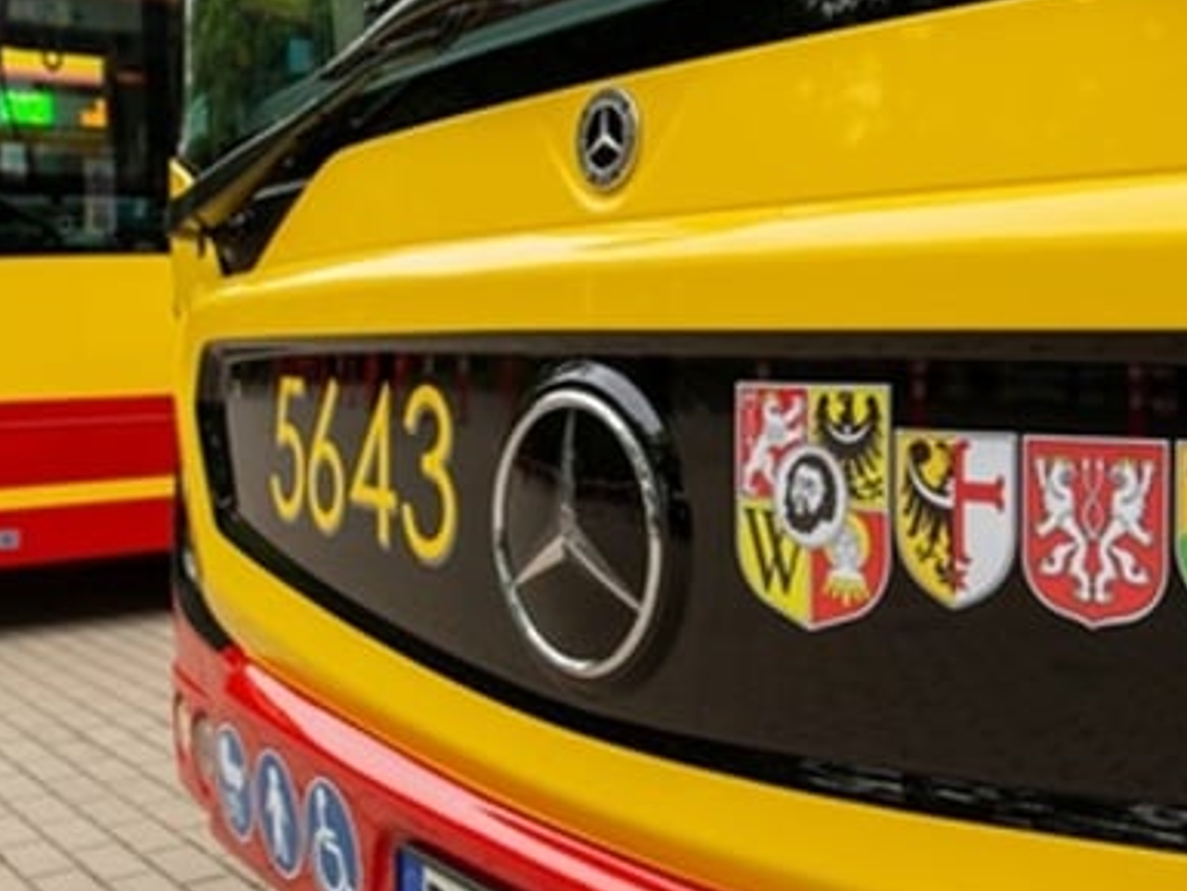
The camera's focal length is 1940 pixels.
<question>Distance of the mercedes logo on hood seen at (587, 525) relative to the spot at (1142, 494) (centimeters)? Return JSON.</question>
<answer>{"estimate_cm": 55}</answer>
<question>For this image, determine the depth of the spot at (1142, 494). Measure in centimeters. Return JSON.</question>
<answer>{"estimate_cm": 125}</answer>
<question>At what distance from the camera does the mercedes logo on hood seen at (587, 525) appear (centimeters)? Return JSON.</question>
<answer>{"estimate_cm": 165}</answer>
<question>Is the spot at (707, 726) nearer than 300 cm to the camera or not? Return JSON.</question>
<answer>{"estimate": true}</answer>
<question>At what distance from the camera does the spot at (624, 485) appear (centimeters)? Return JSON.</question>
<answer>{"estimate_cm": 160}</answer>
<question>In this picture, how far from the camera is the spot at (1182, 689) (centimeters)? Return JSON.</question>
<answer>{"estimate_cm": 124}</answer>
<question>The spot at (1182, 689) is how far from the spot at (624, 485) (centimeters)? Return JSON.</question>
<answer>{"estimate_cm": 53}</answer>
